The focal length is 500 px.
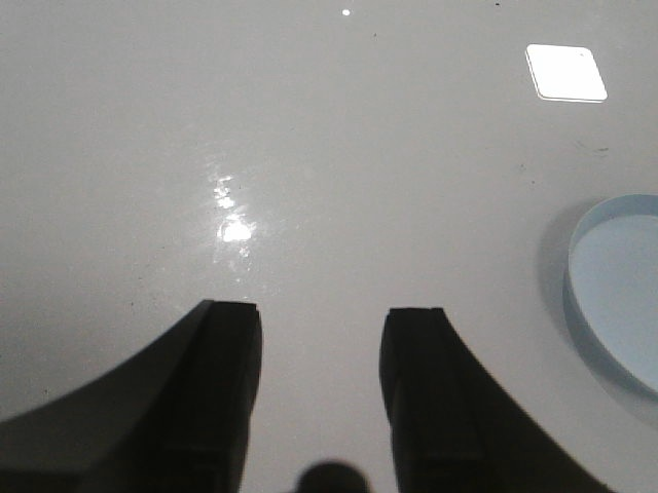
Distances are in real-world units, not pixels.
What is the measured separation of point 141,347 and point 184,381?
11.65 inches

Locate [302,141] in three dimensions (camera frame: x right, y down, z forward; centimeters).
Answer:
(-2.5, -7.6, 46.5)

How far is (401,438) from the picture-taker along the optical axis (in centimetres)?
8.9

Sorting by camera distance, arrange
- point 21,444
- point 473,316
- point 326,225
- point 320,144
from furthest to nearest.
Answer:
point 320,144 > point 326,225 > point 473,316 > point 21,444

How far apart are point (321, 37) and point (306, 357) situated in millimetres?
344

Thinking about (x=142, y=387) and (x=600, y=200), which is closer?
(x=142, y=387)

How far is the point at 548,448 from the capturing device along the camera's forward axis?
0.074m

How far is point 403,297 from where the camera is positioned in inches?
15.61

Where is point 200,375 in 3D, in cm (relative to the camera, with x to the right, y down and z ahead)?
(-2.3, 2.7, 9.0)

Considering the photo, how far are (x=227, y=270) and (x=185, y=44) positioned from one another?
0.845 ft

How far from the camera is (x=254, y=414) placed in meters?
0.342

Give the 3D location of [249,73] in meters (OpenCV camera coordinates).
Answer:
(-0.080, -0.149, 0.502)

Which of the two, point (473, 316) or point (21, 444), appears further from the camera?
point (473, 316)

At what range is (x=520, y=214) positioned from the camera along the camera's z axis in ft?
1.473

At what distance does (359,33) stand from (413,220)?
237mm

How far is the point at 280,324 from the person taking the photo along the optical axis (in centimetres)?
37.5

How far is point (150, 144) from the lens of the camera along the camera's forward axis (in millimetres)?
446

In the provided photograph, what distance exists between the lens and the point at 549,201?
459 millimetres

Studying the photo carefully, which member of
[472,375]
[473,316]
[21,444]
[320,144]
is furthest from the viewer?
[320,144]

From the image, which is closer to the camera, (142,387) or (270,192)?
(142,387)

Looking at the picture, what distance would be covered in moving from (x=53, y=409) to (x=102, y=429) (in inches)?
0.40

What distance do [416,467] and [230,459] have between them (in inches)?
1.10

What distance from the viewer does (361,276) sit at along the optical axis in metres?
0.402
